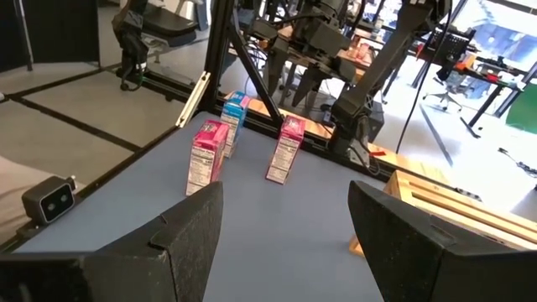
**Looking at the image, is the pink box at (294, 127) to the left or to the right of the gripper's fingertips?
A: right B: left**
A

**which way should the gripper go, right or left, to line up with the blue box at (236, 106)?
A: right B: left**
B

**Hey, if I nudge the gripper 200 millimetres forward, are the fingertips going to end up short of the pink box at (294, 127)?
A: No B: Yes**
B

